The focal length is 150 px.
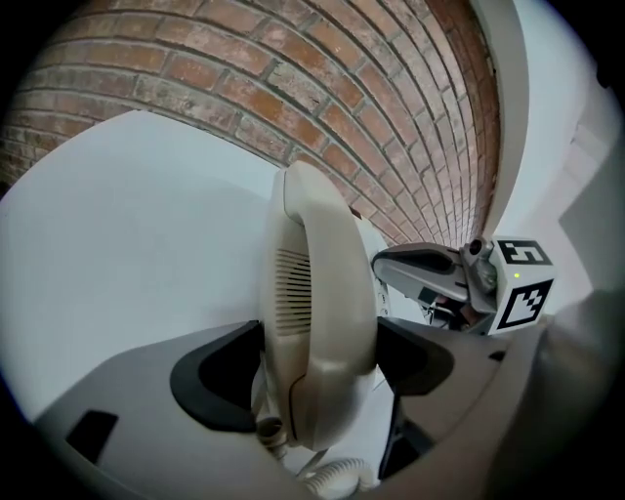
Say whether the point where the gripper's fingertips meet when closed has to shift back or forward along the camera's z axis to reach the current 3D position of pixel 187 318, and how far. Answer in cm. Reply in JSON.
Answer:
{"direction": "back", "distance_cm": 2.9}

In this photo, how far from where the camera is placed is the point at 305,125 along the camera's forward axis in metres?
0.247

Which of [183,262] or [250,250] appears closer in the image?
[183,262]

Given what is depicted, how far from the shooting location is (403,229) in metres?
0.633

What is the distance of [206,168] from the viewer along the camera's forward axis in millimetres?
171

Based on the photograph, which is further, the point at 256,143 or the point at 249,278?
the point at 256,143

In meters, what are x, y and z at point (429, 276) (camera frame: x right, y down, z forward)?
(0.109, 0.027, 0.118)

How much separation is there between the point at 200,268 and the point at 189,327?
0.051 metres

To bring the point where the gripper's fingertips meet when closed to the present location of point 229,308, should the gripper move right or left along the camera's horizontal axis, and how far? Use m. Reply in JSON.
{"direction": "left", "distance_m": 0.080}

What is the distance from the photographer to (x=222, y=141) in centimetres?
22.0

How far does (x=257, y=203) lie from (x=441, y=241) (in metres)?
1.208

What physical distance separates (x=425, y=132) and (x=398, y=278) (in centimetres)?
43.2

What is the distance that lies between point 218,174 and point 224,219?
8.6 cm

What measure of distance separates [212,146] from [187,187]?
4.89 inches

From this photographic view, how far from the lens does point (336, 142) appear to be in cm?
28.6

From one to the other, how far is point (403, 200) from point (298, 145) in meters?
0.418

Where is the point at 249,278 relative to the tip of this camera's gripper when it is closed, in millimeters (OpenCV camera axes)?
(-75, -22, 34)

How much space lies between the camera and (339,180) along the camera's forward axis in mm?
370

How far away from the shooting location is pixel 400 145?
0.311 m

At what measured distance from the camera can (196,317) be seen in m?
0.086

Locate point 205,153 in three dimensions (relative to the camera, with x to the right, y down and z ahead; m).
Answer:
(-0.174, -0.151, 0.180)

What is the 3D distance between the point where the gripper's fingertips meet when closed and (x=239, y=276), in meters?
0.089

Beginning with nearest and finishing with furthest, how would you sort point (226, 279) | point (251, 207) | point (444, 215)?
point (226, 279) → point (251, 207) → point (444, 215)

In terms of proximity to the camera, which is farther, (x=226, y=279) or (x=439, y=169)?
(x=439, y=169)

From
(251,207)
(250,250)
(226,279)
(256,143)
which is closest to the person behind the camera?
(226,279)

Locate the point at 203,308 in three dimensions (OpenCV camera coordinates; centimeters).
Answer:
(-8.6, 4.7, 9.4)

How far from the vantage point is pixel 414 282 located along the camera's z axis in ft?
0.404
